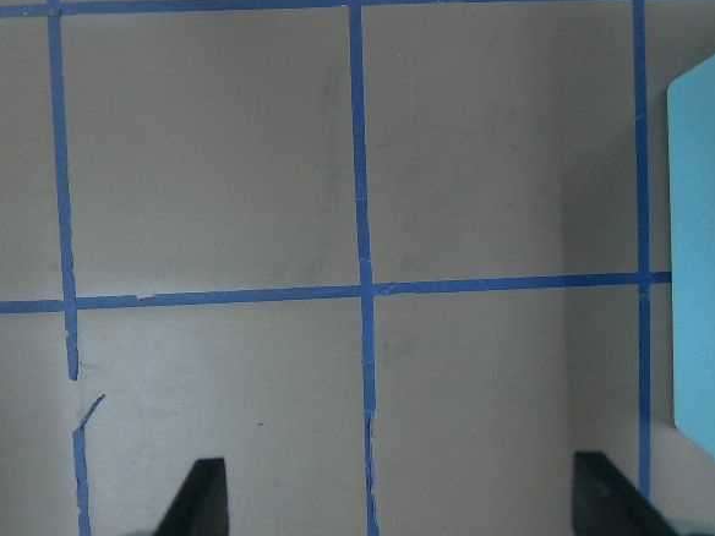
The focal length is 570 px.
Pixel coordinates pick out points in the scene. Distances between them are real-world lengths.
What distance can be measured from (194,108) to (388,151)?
0.536 feet

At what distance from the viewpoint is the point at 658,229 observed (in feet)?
1.589

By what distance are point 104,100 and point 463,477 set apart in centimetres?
43.6

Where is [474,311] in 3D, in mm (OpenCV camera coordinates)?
(99, 37, 484)

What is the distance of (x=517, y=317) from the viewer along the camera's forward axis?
0.486 metres

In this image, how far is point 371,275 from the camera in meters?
0.479

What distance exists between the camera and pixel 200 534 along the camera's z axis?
0.122m

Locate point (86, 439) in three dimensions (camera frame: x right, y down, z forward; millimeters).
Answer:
(-229, 146, 481)

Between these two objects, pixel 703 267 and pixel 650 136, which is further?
pixel 650 136

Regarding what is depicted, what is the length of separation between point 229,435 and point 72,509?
0.489 ft

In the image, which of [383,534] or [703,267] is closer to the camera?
[703,267]

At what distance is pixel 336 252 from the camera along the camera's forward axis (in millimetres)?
477

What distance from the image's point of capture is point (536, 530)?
500 mm

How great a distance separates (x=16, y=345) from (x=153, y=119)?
0.221 meters

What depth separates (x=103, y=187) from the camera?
466 millimetres

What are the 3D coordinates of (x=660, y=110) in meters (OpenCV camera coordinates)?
(0.254, -0.132, 0.477)

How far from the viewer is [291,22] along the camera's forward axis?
461 mm

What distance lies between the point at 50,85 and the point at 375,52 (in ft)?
0.870

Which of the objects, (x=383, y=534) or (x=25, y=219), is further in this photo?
(x=383, y=534)

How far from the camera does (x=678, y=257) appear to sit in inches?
18.68

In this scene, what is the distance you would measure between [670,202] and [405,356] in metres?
0.259
